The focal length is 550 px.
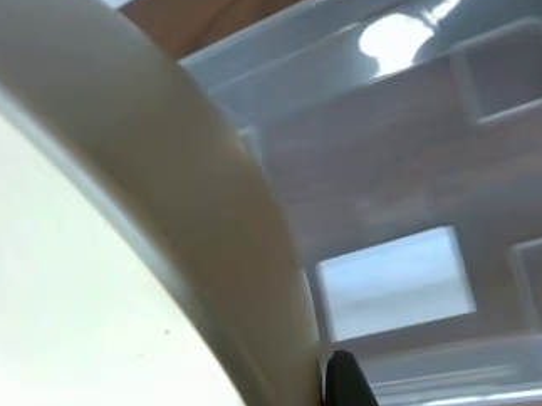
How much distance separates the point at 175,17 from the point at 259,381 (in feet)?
1.993

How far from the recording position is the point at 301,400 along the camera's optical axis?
0.242ft

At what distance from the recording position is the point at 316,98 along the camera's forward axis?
48.6 cm

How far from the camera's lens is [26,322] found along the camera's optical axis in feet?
0.474

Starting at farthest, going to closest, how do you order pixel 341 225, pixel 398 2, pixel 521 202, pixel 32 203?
1. pixel 341 225
2. pixel 521 202
3. pixel 398 2
4. pixel 32 203

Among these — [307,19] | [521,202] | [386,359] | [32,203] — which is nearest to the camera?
[32,203]

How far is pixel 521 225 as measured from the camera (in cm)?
40.2

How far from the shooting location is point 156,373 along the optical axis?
0.452 feet

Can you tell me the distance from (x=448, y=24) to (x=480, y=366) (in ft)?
0.866

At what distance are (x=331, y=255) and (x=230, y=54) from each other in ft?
0.639

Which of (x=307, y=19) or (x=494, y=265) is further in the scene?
(x=494, y=265)

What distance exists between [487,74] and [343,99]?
127 mm

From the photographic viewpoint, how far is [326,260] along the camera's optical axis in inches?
19.05

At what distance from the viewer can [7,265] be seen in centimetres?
13.8

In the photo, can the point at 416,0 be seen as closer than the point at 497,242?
Yes

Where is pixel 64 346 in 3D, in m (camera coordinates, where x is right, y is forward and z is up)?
(-0.053, 0.144, -0.037)

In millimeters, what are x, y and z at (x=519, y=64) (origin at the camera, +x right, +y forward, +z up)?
(196, 413, 109)

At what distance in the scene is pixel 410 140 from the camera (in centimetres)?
45.4

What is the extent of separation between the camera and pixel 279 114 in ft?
1.669

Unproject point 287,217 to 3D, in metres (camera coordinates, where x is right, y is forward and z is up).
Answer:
(0.017, 0.509, -0.013)

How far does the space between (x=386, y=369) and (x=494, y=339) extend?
9.1cm

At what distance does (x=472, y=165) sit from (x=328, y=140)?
0.132 meters

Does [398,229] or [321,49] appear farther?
[398,229]
